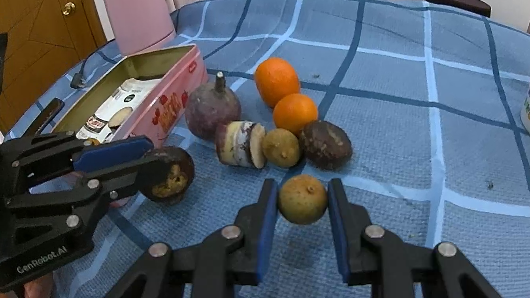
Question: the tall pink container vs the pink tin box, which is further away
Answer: the tall pink container

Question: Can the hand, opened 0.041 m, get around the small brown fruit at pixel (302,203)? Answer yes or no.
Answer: yes

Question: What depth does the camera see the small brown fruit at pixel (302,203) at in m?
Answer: roughly 0.11 m

